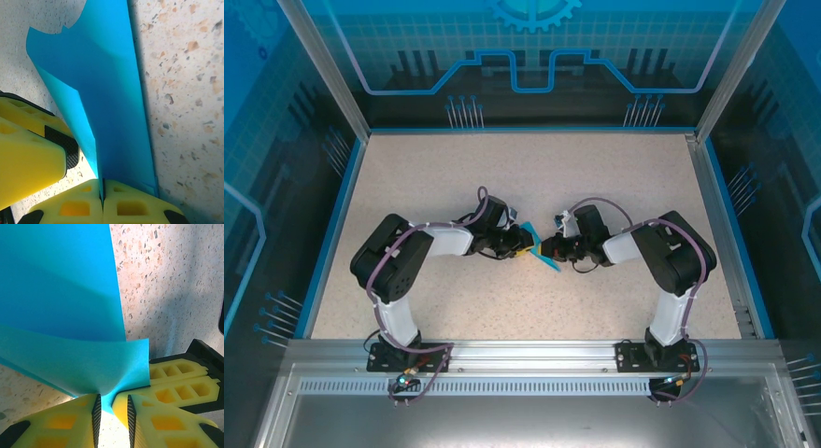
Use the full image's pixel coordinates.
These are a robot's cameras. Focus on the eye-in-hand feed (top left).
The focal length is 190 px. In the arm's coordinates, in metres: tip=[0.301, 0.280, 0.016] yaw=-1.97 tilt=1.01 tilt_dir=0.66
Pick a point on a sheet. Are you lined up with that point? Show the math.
Sheet: pixel (110, 93)
Going straight down, the gripper lands at: (119, 184)
Offset right in the picture ≈ -0.001 m
Offset up in the picture ≈ 0.047 m
Picture right, in the arm's axes = (cos(yaw), sin(yaw)) = (cos(-1.97), sin(-1.97)) = (-0.389, -0.921)
Picture up, in the arm's axes = (-sin(yaw), cos(yaw)) = (0.921, -0.389)
Move = offset right × picture right + offset up × picture up = -0.001 × (-0.389, -0.921) + 0.047 × (0.921, -0.389) = (0.044, -0.017) m
Goal = tip + move = (0.301, 0.280) + (0.044, -0.017) = (0.345, 0.263) m
Length of the move = √(0.044² + (-0.017)²) = 0.047 m
Lined up (within 0.02 m)? 0.047 ≥ 0.02, so no
